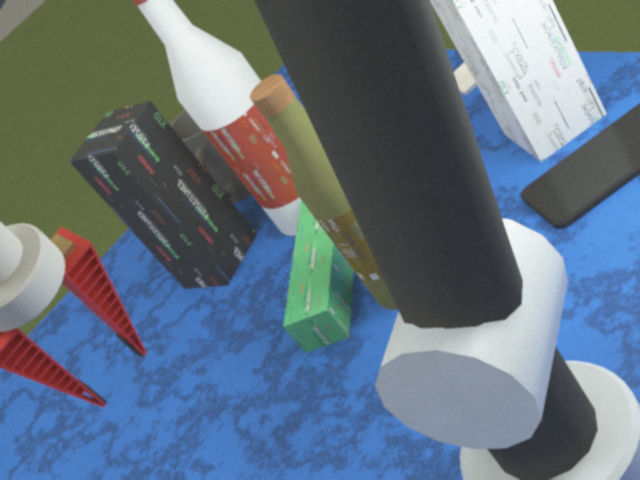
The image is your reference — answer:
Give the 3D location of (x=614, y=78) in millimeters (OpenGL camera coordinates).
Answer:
(277, 152, -929)

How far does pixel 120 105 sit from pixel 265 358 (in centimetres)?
282.9

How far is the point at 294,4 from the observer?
402 mm

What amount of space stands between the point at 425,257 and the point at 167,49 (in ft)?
1.675

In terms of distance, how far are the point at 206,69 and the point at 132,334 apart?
0.289 metres

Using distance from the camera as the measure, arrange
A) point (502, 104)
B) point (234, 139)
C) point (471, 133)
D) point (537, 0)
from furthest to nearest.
point (234, 139) → point (502, 104) → point (537, 0) → point (471, 133)

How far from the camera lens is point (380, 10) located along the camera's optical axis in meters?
0.406

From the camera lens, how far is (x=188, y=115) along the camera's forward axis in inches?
45.80

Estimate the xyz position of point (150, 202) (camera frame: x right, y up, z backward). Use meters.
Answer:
(-0.166, 0.037, -0.969)

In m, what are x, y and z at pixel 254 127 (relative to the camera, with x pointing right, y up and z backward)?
(-0.063, 0.109, -0.953)

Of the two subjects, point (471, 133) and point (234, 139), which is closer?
point (471, 133)

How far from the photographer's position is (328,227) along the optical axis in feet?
2.656

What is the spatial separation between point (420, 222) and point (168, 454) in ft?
1.617

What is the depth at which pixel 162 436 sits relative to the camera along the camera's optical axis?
91.1 cm

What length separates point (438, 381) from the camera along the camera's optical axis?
54.1 centimetres

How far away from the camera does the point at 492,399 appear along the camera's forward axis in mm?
538

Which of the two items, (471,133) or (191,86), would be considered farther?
(191,86)

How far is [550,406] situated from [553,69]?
14.83 inches

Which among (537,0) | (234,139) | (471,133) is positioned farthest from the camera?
(234,139)

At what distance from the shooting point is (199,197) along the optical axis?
1.011 metres

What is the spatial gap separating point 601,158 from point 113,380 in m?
0.534

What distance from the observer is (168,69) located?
359.1 cm

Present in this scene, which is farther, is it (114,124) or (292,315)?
(114,124)
